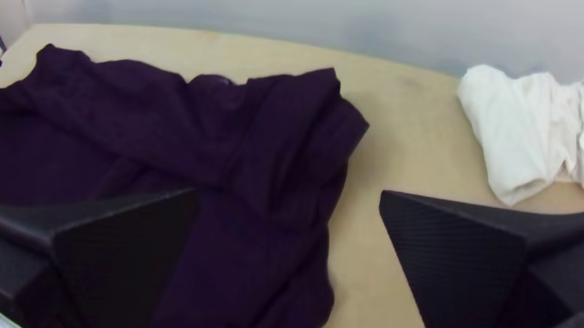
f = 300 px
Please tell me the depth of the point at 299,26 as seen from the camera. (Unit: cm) About 50.3cm from the camera.
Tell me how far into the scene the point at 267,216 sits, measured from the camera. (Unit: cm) Depth: 20.3cm.
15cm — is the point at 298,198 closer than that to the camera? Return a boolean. false
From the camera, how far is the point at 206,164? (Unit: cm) About 23.5cm.
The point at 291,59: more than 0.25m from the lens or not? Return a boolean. true
